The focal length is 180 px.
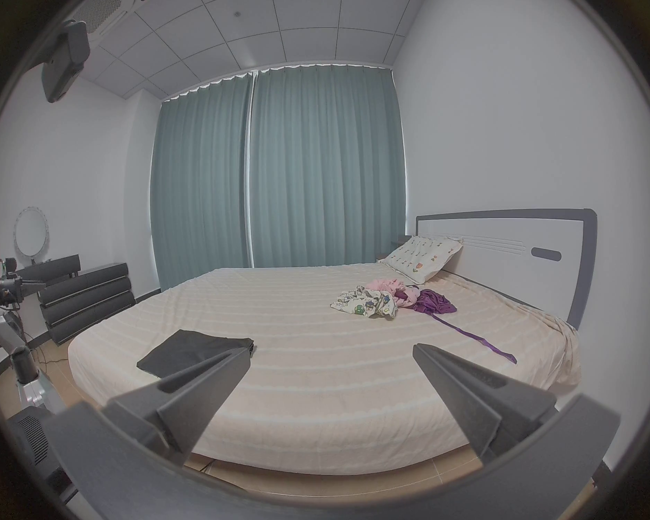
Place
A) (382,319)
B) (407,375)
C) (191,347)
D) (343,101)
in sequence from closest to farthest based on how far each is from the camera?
(407,375) < (191,347) < (382,319) < (343,101)

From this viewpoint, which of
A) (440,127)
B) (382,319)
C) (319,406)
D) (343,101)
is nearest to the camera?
(319,406)

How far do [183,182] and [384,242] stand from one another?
2.601 meters

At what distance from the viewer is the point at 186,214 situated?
186.3cm

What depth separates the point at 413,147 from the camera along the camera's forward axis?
5.089 feet

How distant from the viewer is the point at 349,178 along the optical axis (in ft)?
6.040

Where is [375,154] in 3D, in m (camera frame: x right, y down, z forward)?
(0.557, -1.173, 1.785)

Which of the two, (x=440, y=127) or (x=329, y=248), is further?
(x=329, y=248)

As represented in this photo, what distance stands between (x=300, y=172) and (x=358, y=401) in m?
1.985

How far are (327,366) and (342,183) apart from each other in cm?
180.6

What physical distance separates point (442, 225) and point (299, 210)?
1.391 m

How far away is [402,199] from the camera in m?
1.887

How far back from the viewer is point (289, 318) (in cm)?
69.7

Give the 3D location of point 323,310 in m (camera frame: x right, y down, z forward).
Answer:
(-0.005, 0.219, 0.767)

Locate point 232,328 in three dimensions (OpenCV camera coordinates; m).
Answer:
(-0.352, 0.258, 0.611)

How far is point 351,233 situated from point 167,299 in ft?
5.713

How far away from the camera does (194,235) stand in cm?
191.8

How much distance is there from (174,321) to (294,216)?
1.527m

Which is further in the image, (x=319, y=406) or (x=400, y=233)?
(x=400, y=233)

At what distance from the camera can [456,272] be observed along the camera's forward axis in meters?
1.062

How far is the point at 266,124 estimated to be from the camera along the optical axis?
1.698m

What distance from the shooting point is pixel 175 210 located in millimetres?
1844

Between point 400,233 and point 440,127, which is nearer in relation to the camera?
point 440,127
